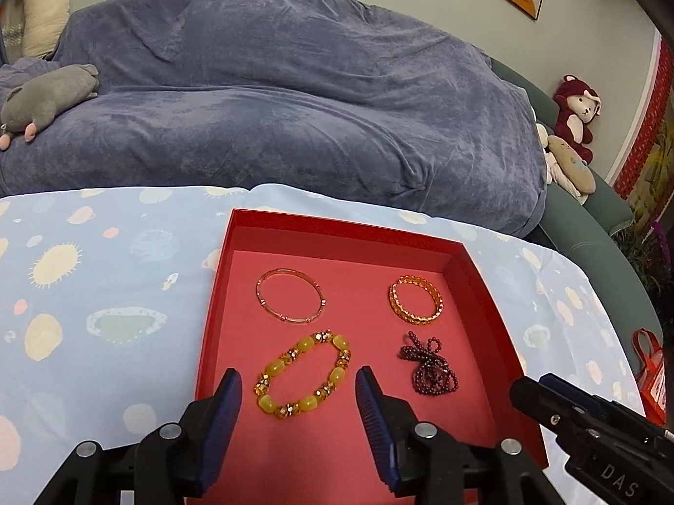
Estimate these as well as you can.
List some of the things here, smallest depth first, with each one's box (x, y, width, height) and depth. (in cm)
1. dark brown bead bracelet: [399, 331, 59, 64], 22.7 cm
2. thin gold bangle: [389, 275, 54, 50], 26.2 cm

